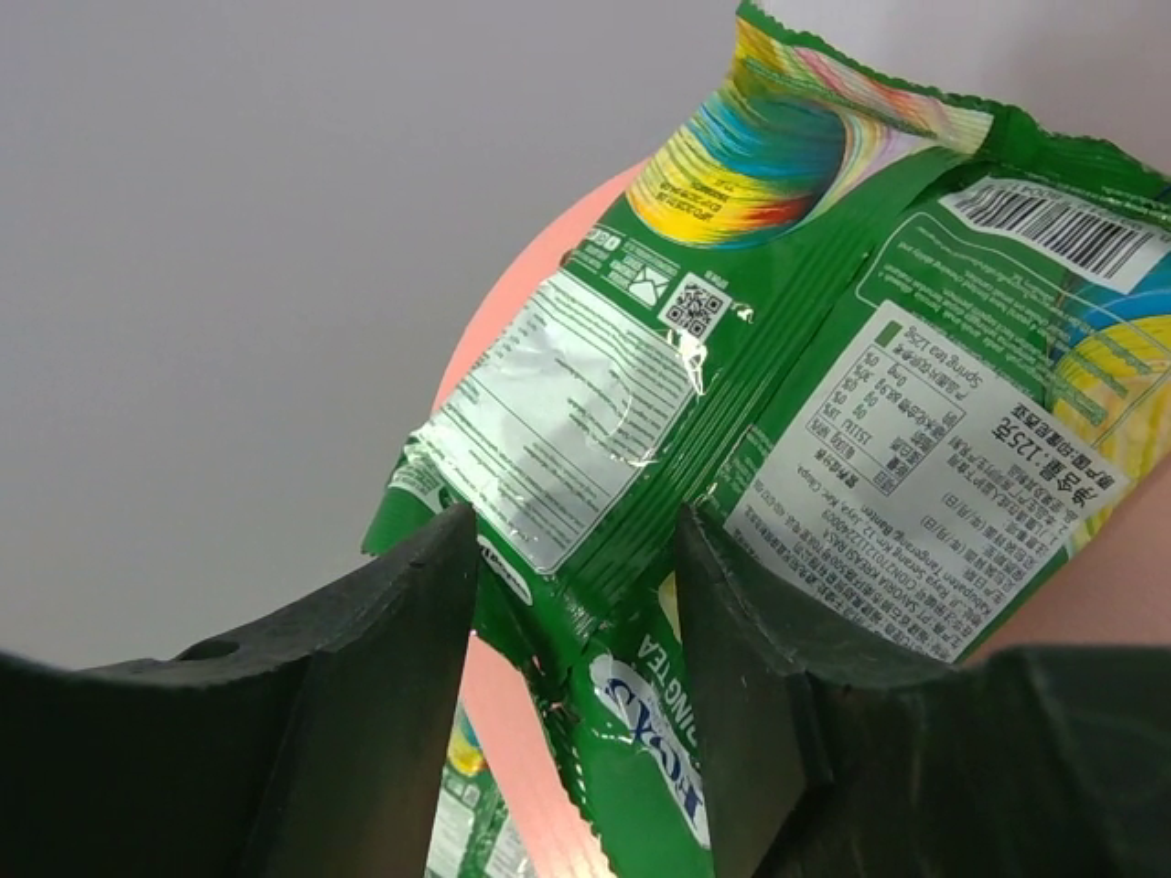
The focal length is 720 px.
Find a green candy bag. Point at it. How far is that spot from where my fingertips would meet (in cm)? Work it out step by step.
Where the fingertips would meet: at (574, 525), depth: about 14.9 cm
Green candy bag: at (864, 324), depth: about 13.4 cm
Forward = object depth - fingertip depth = 13.4 - 14.9 = -1.5 cm
Right of the fingertips: about 5.5 cm
Down from the fingertips: about -3.9 cm
Distance = sqrt(forward^2 + right^2 + down^2) = sqrt((-1.5)^2 + 5.5^2 + (-3.9)^2) = 6.9 cm
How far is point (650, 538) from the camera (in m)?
0.143
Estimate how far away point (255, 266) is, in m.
0.358
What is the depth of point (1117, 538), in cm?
12.4
